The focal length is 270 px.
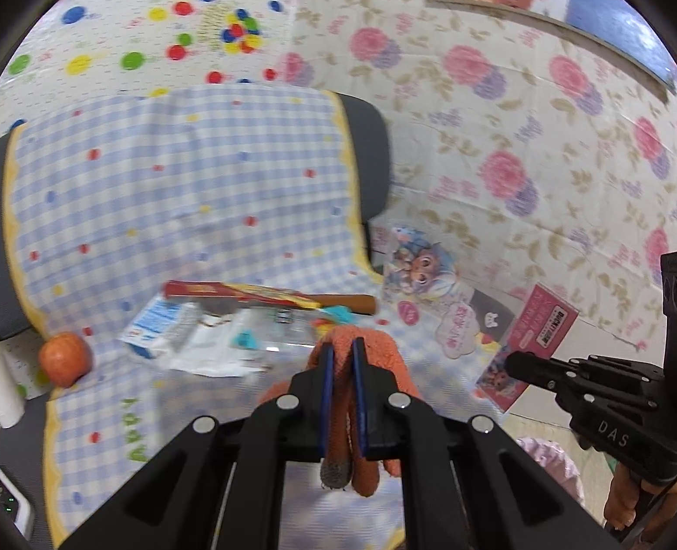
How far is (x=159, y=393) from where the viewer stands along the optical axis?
213mm

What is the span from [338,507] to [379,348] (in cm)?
13.0

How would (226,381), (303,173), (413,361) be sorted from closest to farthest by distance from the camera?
1. (226,381)
2. (413,361)
3. (303,173)

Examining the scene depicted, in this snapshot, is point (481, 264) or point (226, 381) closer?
point (226, 381)

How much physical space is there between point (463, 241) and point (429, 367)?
16.21 inches

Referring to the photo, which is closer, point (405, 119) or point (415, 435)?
point (415, 435)

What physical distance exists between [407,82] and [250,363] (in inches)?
25.95

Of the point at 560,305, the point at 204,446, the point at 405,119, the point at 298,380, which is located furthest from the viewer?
the point at 405,119

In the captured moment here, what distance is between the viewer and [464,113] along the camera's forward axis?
1.565 feet

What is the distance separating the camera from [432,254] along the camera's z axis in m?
0.181

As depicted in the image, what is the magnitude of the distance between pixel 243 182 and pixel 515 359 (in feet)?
1.249

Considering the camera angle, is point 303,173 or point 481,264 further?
point 481,264

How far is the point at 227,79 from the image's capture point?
19.14 inches

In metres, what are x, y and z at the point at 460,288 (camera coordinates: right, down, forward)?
(0.085, 0.009, 0.173)

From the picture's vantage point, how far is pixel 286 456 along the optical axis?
0.197 ft

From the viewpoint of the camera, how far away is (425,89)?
0.494 metres

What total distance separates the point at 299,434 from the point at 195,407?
20.6 centimetres

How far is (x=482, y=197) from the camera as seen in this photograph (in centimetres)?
53.3

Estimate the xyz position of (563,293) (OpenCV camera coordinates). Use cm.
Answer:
(56.2, 4.0, 49.3)

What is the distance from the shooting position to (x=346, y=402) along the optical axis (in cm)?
10.3

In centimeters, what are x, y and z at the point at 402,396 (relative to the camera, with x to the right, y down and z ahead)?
(2.0, 3.7, 7.5)

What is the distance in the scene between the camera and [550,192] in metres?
0.440

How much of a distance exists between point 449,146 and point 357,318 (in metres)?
0.451
